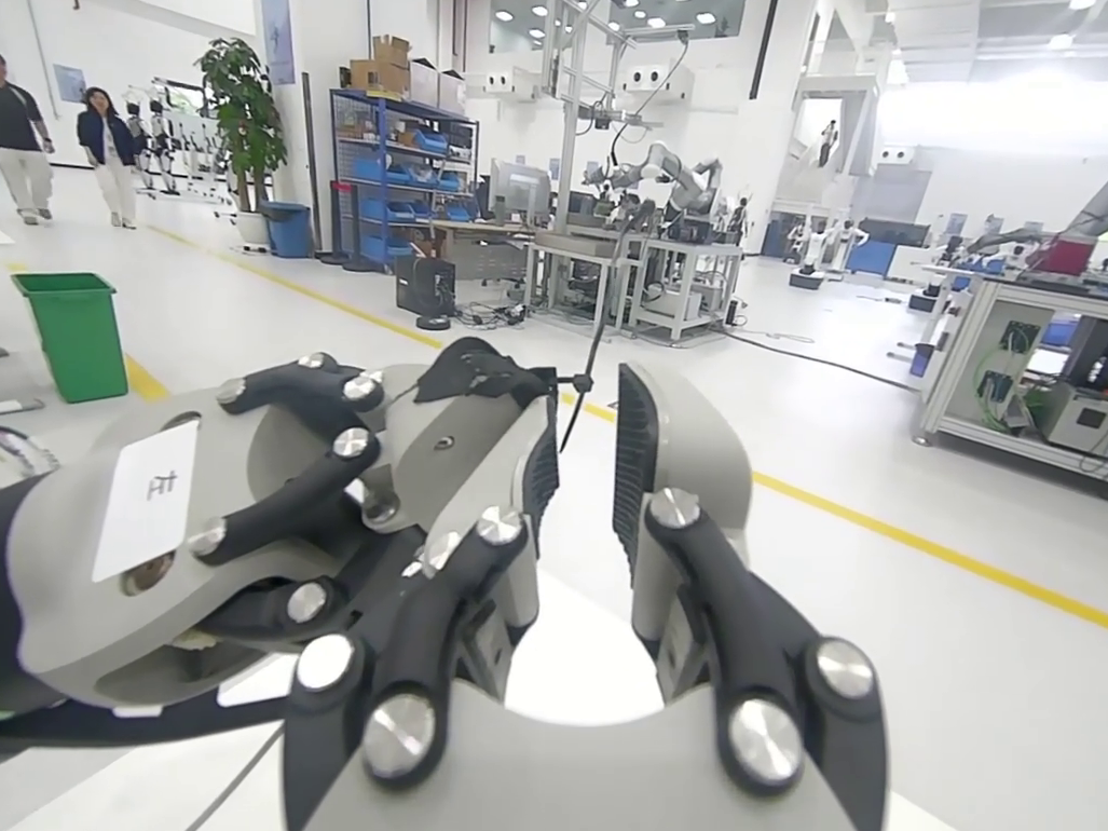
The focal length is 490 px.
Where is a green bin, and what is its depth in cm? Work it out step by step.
Location: (73, 336)
Endpoints: (61, 273), (81, 402)
Apparent size = √((81 - 61)² + (402 - 273)²) = 131 px
Physical size ≈ 50.5 cm
Distance from the camera = focal length · physical size / apparent size = 490 · 50.5 / 131 = 188.9 cm
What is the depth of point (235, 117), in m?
4.395
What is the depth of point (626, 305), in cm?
414.1
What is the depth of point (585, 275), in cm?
428.4
